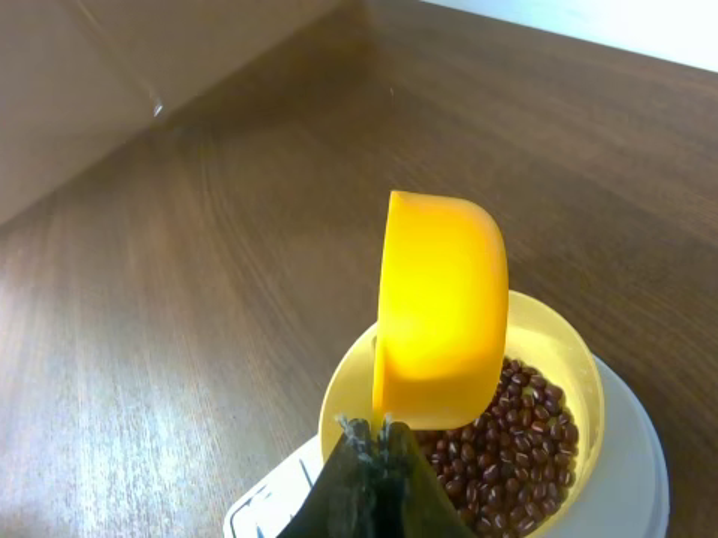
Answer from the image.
Prompt: Is pixel [201, 314] or is pixel [512, 408] the farther one from the camera? Tell me briefly.
Response: Looks like pixel [201, 314].

Prompt: Estimate, in the real 3D scene, the distance from pixel [510, 85] to pixel [582, 36]. Tell me briefly.
Response: 3.5 in

Prompt: Please tell me the depth of pixel [510, 85] as seen from the camera. Tell me briefly.
Response: It's 19.0 in away.

Prompt: Compute the depth of pixel [582, 36] in camera coordinates. Tell me briefly.
Response: Looks like 18.8 in.

Prompt: Depth comparison between pixel [489, 162] and pixel [358, 130]: which is farther? Tell me briefly.
Response: Pixel [358, 130], I'd say.

Prompt: Estimate depth: pixel [272, 75]. Tell me briefly.
Response: Somewhere near 30.1 in.

